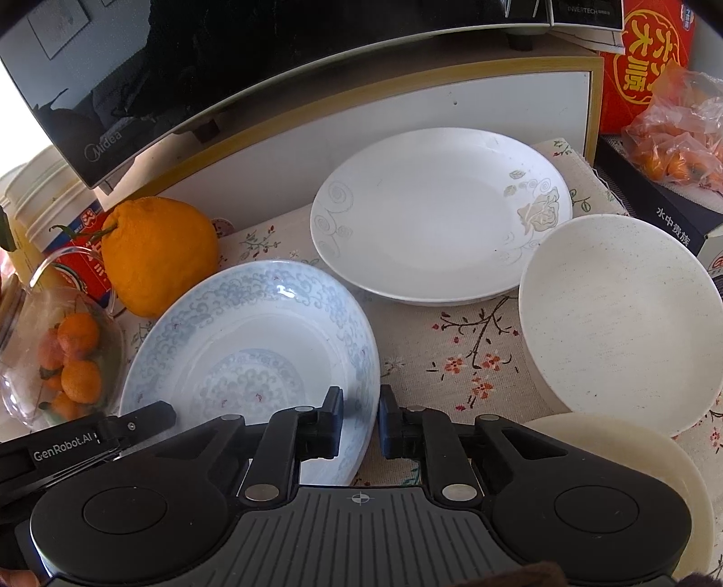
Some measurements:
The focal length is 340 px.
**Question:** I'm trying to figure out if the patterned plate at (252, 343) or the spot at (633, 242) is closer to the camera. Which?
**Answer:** That's the spot at (633, 242).

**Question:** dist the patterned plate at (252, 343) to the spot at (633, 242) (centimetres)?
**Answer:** 22.9 centimetres

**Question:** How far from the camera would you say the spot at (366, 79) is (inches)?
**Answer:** About 8.7 inches.

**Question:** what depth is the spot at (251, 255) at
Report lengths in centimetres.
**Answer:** Around 25.9 centimetres.

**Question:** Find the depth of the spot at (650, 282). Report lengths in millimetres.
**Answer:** About 140 millimetres from the camera.

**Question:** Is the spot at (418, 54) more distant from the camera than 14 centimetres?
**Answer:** Yes.

